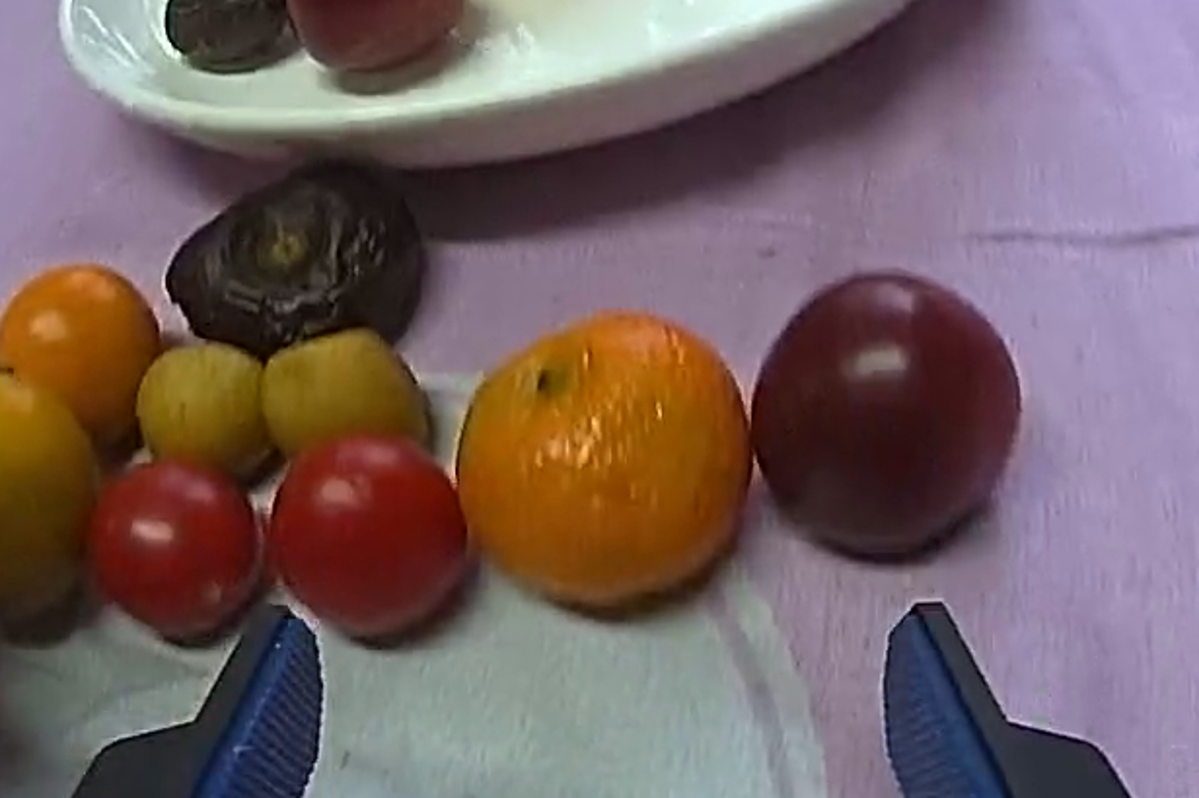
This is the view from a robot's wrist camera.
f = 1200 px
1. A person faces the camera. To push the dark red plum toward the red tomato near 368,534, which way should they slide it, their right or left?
Right.
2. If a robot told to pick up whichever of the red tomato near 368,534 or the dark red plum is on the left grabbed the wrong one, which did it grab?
The dark red plum.
